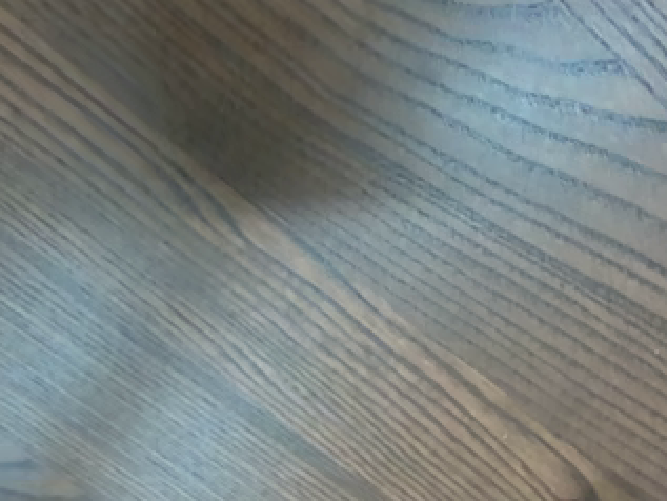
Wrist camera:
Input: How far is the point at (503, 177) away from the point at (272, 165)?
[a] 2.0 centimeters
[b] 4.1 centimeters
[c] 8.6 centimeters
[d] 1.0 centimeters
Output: [c] 8.6 centimeters
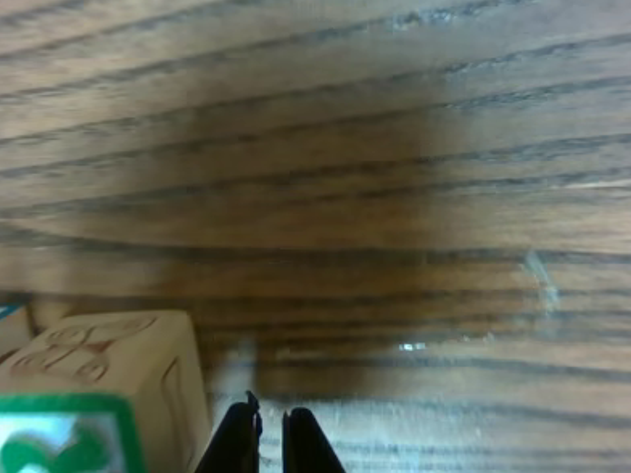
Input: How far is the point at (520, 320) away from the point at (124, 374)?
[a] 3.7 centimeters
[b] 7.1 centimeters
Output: [b] 7.1 centimeters
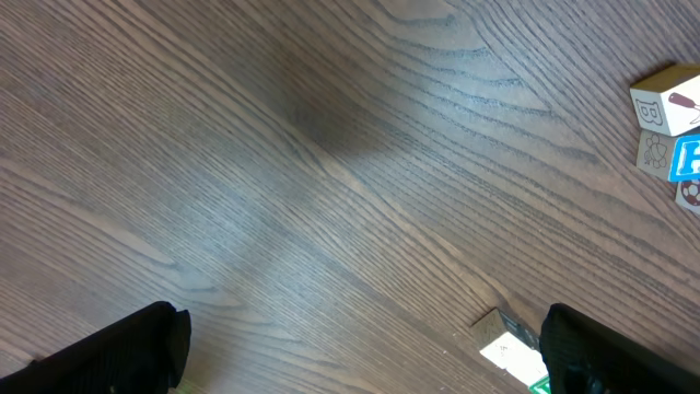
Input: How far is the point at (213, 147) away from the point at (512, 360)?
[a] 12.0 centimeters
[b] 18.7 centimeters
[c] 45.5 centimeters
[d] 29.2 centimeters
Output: [d] 29.2 centimeters
